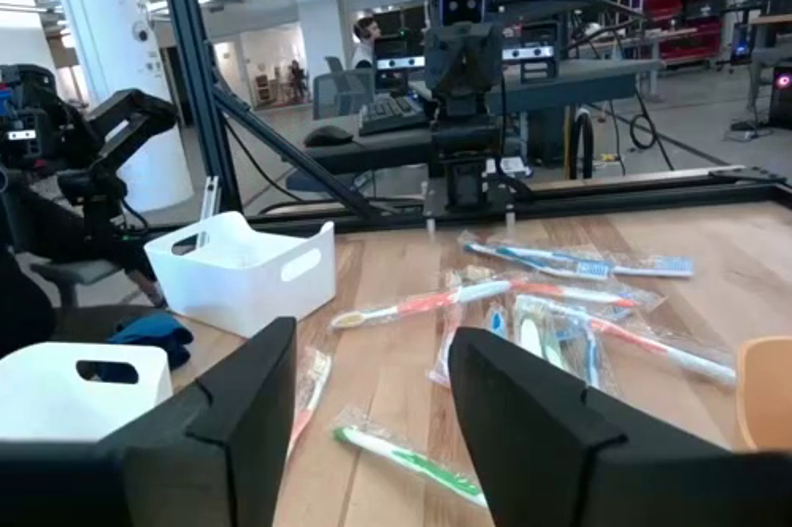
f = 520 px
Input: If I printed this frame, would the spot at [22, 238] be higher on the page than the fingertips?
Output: Yes.
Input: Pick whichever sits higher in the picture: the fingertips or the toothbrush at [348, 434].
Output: The fingertips.
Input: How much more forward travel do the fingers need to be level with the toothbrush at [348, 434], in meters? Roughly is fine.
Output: 0.19 meters.
